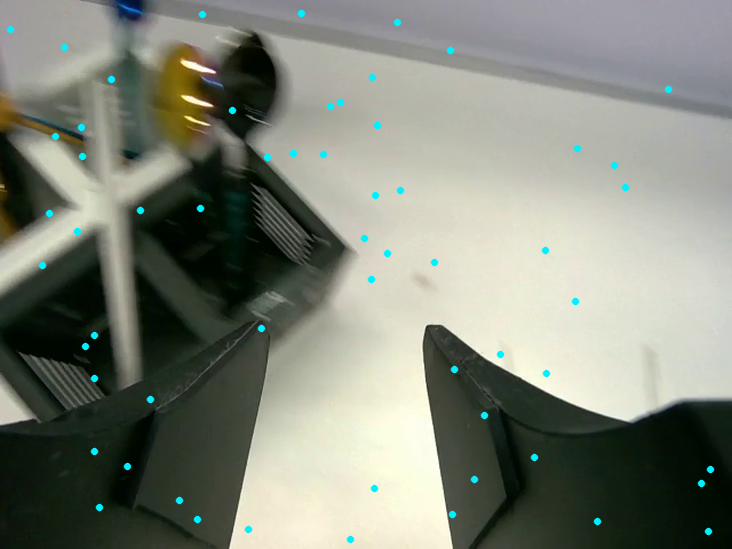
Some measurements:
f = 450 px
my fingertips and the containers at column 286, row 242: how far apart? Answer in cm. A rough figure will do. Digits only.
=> 16
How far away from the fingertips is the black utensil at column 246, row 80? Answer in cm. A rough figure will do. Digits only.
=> 15
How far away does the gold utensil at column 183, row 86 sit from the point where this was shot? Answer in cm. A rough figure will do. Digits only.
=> 22
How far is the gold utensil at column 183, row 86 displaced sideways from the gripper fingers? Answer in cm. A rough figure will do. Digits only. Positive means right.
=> -8
